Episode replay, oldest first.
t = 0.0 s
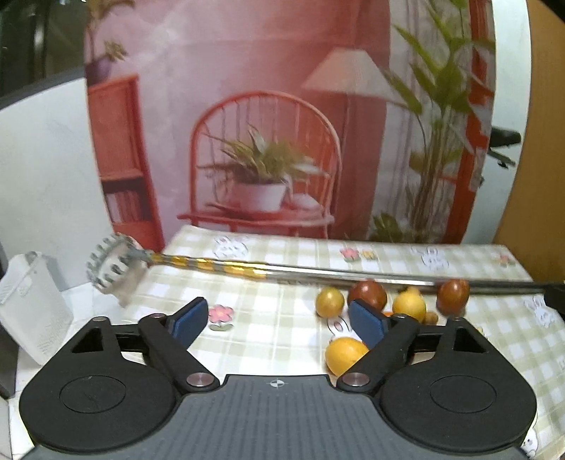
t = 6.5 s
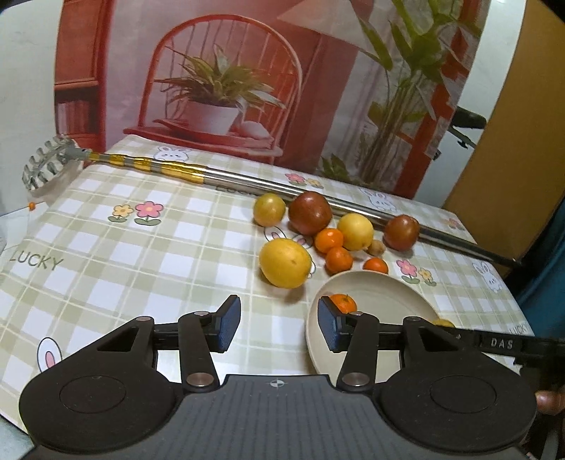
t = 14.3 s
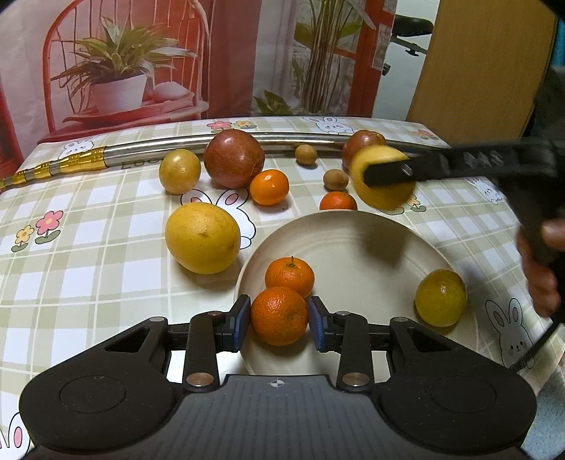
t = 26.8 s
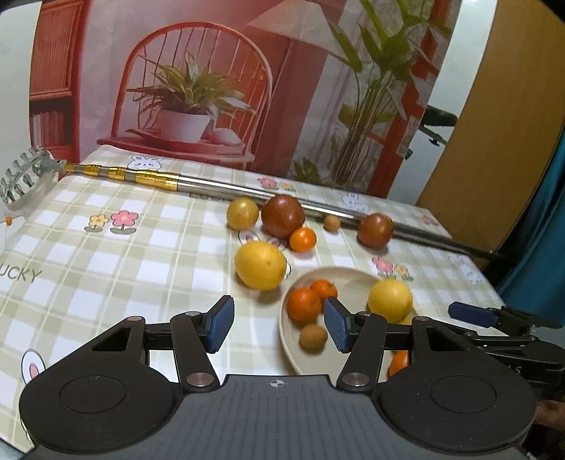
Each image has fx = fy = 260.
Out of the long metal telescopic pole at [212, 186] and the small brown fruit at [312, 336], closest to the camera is the small brown fruit.
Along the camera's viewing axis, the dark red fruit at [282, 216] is 13.8 in out.
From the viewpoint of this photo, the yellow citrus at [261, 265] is 10.4 in away.
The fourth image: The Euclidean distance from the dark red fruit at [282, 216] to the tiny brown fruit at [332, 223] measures 4.3 in.
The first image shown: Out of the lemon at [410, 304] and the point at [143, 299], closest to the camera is the lemon at [410, 304].
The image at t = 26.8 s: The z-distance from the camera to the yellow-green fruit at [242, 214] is 13.6 in.
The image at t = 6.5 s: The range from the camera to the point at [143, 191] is 13.9 in.
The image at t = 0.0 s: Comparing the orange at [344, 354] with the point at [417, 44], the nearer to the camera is the orange at [344, 354].
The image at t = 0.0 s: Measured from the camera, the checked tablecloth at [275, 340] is 13.7 in away.
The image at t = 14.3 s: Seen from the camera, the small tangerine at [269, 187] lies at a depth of 9.5 in.
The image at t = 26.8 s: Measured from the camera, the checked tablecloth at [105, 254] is 10.2 in away.
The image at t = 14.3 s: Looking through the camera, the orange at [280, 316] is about 5.4 in away.
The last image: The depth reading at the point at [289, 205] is 14.0 in.
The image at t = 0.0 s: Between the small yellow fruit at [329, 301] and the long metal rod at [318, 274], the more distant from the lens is the long metal rod.
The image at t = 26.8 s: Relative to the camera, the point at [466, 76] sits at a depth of 33.5 in.
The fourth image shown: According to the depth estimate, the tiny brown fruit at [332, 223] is 16.6 in from the camera.
